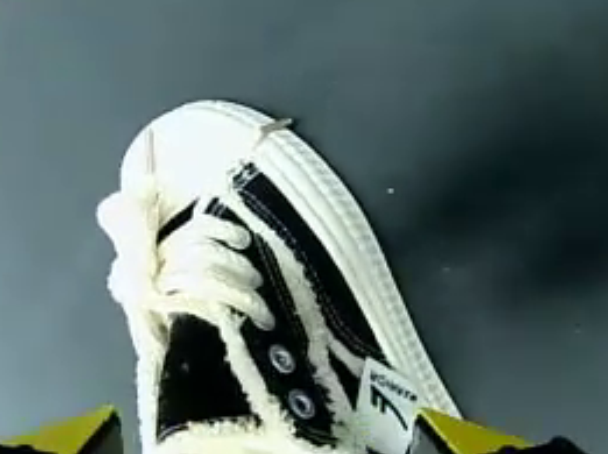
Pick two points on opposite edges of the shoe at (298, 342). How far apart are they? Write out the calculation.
True size ≈ 12.2 cm
Edge pixels: (135, 372), (410, 322)
Size in the image = sqrt((410 - 135)^2 + (372 - 322)^2) = 280 px
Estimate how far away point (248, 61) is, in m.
0.249
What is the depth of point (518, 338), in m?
0.190
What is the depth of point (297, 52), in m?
0.232
